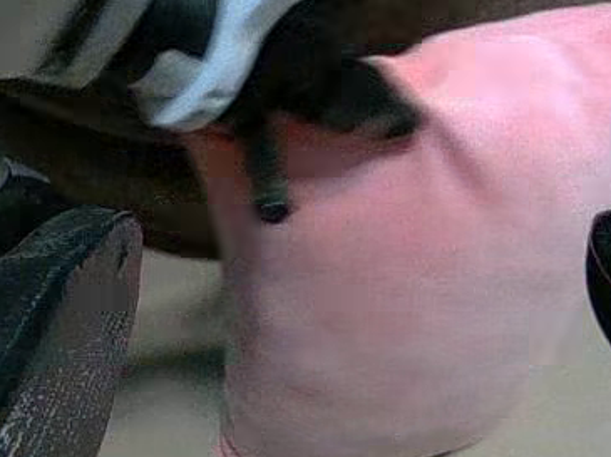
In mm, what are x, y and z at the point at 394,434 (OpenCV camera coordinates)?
(59, 136, 464)

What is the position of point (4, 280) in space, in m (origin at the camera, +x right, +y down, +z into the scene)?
(-0.032, 0.005, 0.074)

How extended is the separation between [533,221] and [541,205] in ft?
0.034

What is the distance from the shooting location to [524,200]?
345 mm

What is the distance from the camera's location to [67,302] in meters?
0.076

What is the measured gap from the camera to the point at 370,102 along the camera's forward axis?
28.5 cm

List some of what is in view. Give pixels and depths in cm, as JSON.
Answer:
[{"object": "pillow", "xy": [449, 261], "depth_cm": 35.8}]

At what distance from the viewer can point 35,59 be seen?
20.2 centimetres

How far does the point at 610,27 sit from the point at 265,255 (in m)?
0.213

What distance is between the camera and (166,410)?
553mm

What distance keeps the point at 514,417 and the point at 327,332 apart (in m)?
0.267

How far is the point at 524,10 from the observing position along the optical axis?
1.351 ft

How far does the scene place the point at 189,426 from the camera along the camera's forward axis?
551 mm

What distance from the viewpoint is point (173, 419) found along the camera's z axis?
55.1 centimetres

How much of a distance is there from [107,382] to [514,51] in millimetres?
291

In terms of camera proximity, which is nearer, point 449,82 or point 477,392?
point 449,82

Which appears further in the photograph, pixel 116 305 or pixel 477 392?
pixel 477 392

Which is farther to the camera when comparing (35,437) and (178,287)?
(178,287)
